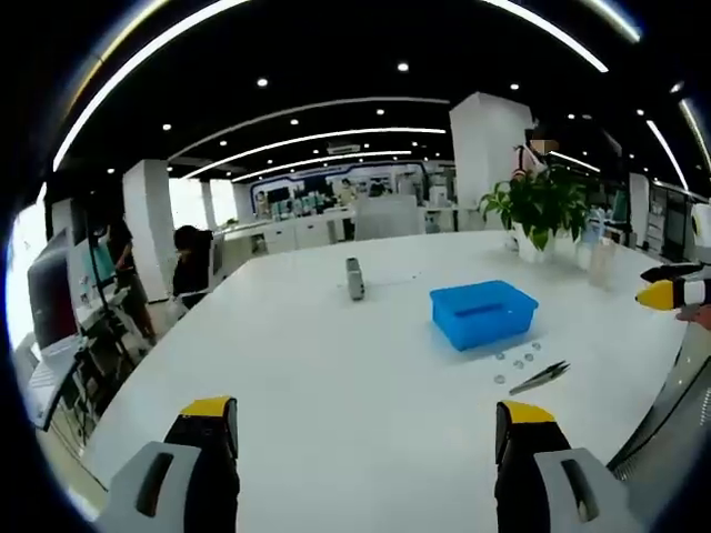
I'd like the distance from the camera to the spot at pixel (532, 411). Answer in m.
approx. 0.075 m
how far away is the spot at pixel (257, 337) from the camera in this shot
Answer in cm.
approx. 42.4 cm
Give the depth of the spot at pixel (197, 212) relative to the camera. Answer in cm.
approx. 424.6 cm
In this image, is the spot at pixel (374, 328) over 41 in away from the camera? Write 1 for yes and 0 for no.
0
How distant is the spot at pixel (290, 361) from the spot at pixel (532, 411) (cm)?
approx. 34.7 cm
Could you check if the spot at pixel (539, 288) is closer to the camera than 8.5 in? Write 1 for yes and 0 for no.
0
